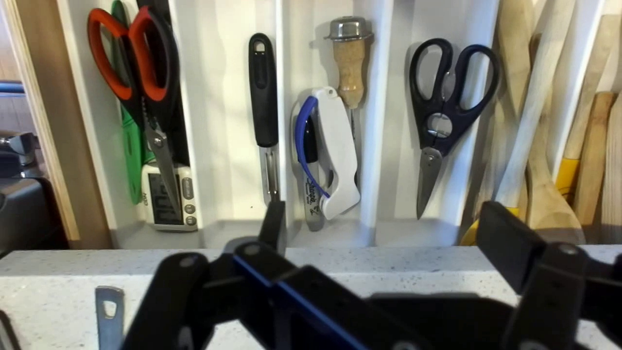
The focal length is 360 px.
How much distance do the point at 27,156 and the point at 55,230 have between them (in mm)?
96

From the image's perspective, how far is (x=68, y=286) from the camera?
28.2 cm

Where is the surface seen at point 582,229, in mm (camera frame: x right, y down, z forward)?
(296, 58, 392)

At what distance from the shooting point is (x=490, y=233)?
0.487 ft

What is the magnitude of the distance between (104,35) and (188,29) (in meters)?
0.082

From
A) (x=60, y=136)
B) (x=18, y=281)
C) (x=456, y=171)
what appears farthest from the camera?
(x=456, y=171)

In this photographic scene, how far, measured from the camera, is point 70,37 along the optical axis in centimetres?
31.9

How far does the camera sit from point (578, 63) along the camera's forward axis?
1.072 ft

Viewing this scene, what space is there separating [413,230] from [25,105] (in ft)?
1.421

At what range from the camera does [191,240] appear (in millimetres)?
398

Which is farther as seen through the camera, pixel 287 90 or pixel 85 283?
pixel 287 90

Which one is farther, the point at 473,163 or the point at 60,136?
the point at 473,163

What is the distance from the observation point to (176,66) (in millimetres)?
323

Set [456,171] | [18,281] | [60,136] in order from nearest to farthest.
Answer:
[18,281]
[60,136]
[456,171]

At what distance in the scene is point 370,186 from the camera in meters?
0.371

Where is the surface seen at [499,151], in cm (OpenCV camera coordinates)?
(18.8, -2.4, 35.8)

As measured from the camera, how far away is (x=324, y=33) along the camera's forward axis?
355 mm

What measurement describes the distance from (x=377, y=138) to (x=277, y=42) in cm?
13.0

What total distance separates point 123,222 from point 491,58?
0.407 meters

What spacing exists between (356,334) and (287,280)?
0.085 ft

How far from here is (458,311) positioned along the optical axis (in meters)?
0.090

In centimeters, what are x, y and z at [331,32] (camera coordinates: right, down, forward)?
(1.7, -13.2, 32.8)
